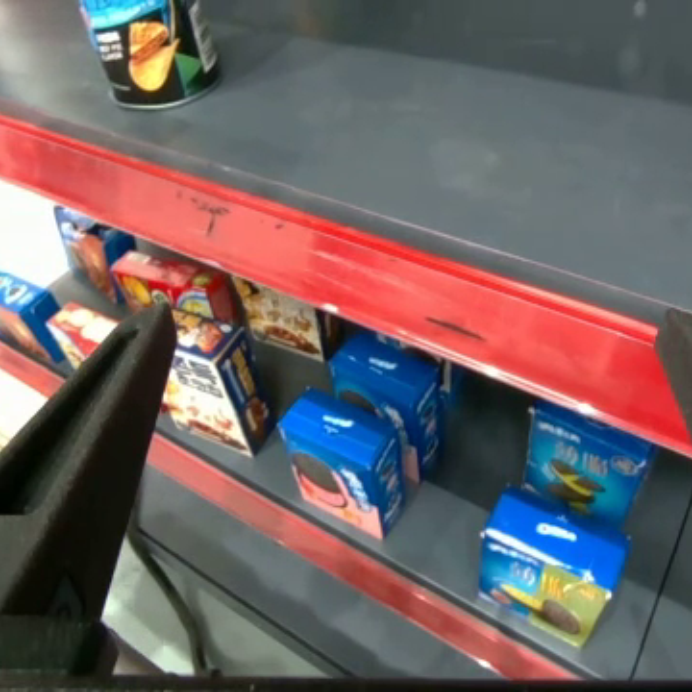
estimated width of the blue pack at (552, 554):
3.8 in
